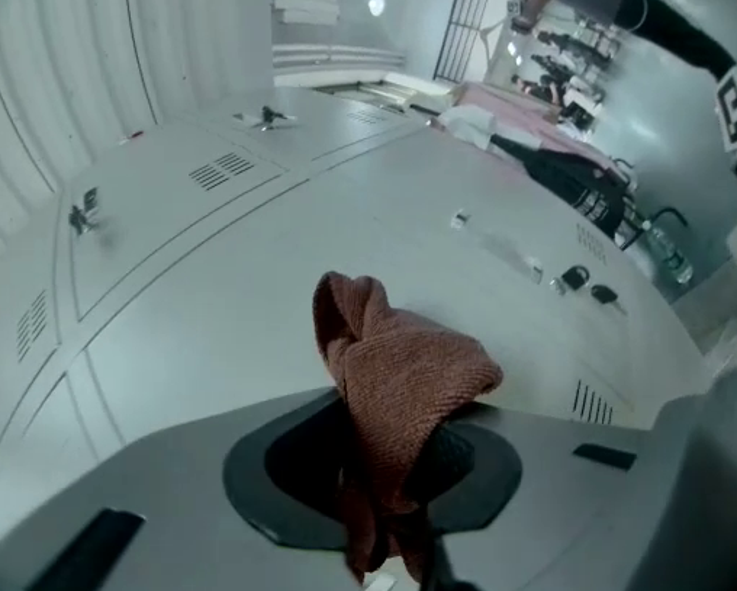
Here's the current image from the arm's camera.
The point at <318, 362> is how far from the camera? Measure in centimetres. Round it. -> 12 centimetres.
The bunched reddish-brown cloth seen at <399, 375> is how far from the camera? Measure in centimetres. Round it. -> 8 centimetres.
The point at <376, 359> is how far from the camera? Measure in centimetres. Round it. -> 9 centimetres.
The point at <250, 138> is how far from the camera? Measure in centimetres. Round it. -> 25 centimetres.
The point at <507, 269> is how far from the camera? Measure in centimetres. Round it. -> 19 centimetres.
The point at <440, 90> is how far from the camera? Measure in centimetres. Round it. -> 346 centimetres.
